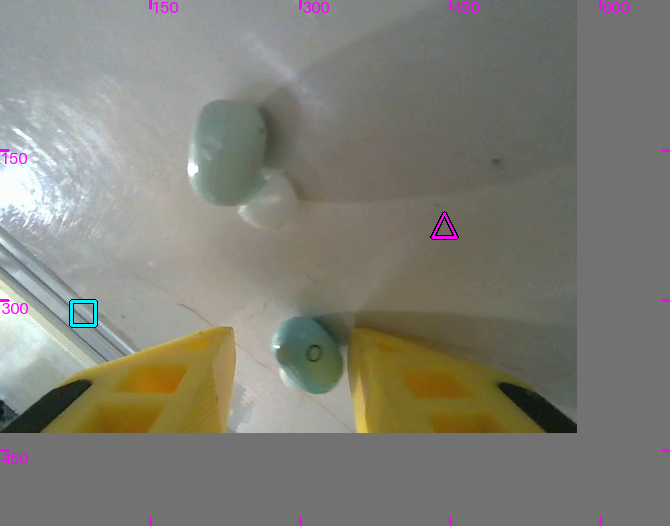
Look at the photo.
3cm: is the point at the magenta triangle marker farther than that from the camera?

Yes

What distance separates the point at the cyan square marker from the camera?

18.2cm

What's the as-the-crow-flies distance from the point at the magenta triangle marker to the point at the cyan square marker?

18.5cm

